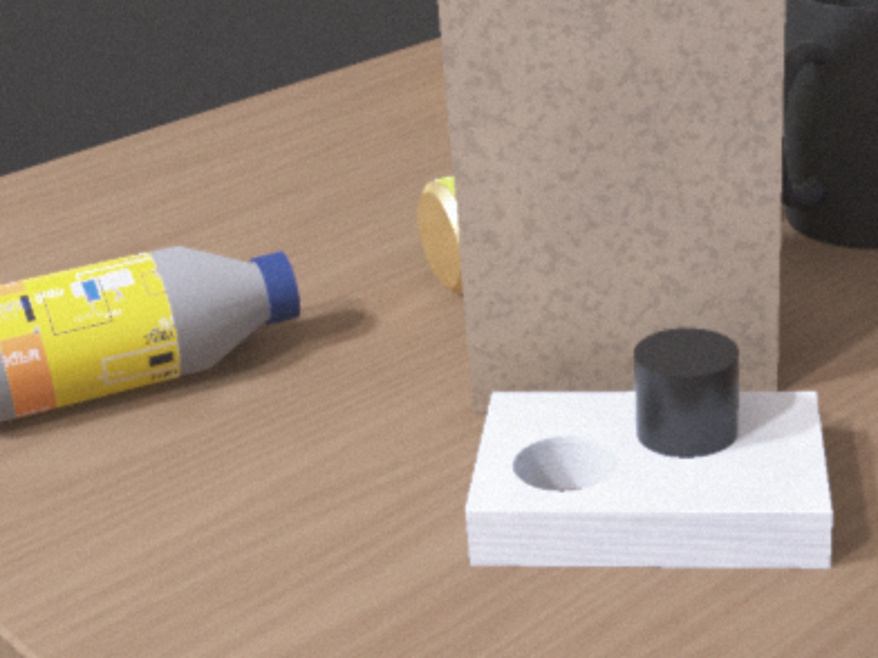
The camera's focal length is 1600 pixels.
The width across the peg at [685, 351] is 3.7 cm.
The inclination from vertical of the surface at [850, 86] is 1 degree.
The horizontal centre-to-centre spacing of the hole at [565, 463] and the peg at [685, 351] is 4.7 cm.
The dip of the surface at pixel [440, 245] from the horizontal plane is 90 degrees.
